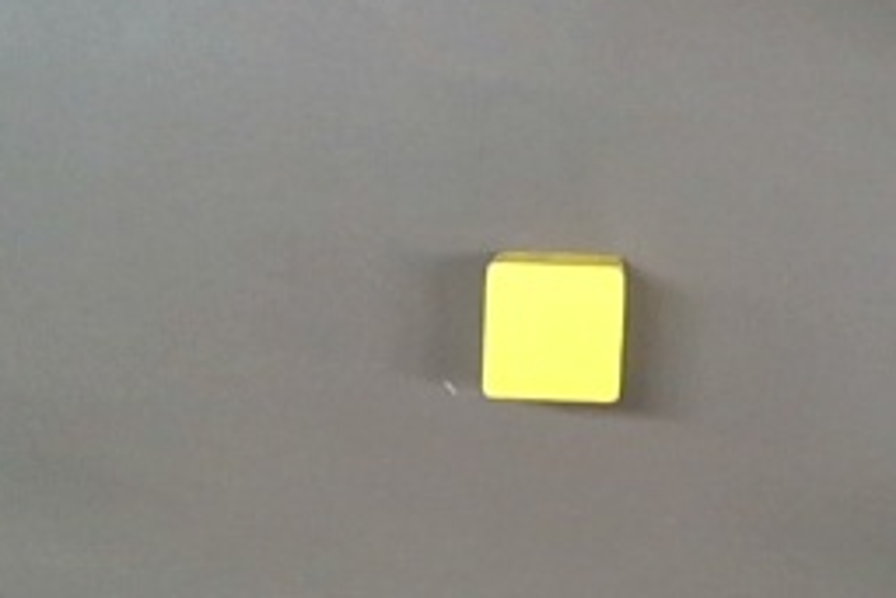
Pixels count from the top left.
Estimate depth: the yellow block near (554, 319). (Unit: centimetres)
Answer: Its depth is about 48.9 cm.
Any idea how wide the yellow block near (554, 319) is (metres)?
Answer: 0.050 m wide.
